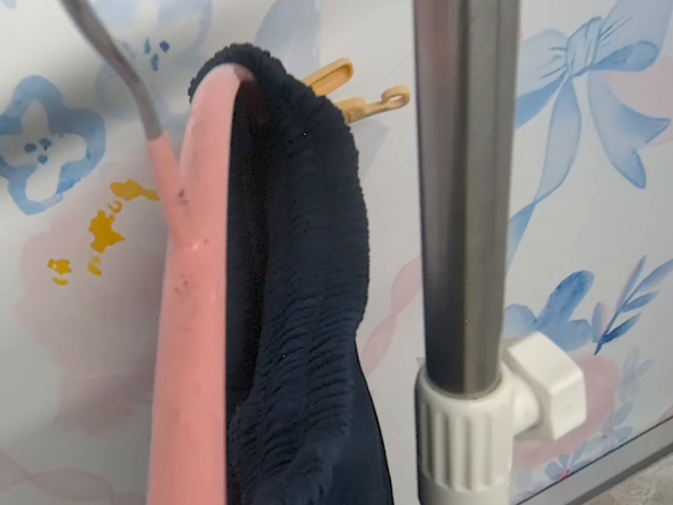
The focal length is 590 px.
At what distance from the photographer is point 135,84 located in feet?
0.990

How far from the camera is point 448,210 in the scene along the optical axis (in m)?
0.144

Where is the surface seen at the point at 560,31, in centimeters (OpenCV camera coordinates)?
(13.3, -12.6, 43.8)

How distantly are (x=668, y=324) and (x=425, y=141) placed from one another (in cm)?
58.3

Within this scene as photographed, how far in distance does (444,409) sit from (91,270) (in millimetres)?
228

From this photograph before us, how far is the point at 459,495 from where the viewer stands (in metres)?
0.183

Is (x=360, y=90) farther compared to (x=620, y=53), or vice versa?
(x=620, y=53)

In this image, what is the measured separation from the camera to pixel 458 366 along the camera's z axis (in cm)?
16.6

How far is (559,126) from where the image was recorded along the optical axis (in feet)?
1.540

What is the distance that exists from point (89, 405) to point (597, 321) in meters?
0.448

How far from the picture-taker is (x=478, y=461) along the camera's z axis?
17.6cm

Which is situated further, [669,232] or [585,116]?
[669,232]

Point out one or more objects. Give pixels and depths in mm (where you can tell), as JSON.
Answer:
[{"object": "pink hanger", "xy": [190, 370]}, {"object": "post", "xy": [464, 167], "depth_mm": 139}]

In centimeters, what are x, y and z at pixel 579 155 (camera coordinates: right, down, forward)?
(16.6, -6.0, 49.1)

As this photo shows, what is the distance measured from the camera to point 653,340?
0.640 metres

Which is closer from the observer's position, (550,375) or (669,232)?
(550,375)

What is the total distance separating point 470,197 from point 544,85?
13.17 inches

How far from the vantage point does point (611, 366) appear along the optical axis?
0.625 metres
